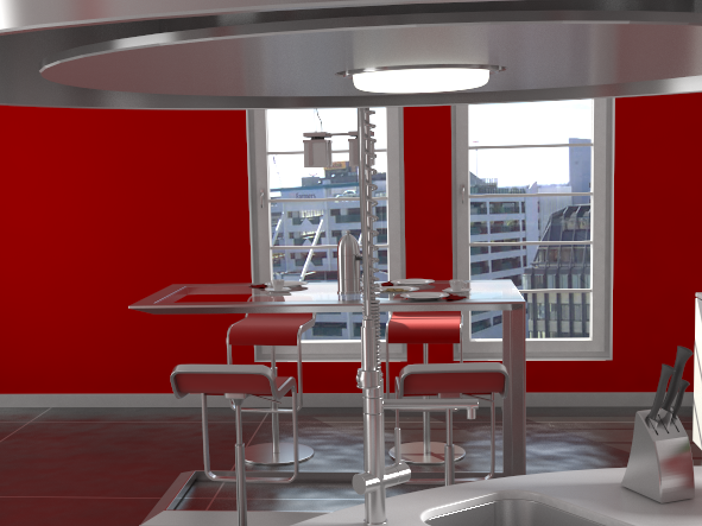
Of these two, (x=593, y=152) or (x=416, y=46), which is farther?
(x=593, y=152)

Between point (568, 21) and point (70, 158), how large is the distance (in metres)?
6.75

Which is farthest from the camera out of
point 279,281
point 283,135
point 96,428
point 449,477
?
point 283,135

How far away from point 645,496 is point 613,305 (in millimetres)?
4585

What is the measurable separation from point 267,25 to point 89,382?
686cm

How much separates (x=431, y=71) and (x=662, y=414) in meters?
1.80

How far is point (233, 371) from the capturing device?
12.8 ft

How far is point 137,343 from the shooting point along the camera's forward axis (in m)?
6.95

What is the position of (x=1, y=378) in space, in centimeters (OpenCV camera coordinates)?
(-237, 78, 705)

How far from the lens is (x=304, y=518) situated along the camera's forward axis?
4632mm

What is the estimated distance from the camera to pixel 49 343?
699 centimetres

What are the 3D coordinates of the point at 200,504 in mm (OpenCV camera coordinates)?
(-718, 1147, 4956)

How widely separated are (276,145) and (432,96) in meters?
5.99

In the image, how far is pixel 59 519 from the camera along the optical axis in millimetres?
4767

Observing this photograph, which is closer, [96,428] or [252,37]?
[252,37]

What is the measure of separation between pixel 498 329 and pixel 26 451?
304 cm

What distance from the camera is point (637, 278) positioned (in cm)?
667

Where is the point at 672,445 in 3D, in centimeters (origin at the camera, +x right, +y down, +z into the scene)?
(67, 38, 221)

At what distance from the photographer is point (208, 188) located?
6812 millimetres

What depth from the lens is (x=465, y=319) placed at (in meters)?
6.88

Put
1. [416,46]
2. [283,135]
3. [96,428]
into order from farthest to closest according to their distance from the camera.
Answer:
[283,135] → [96,428] → [416,46]

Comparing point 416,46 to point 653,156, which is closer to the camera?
point 416,46

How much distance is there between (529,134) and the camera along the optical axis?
6753 millimetres
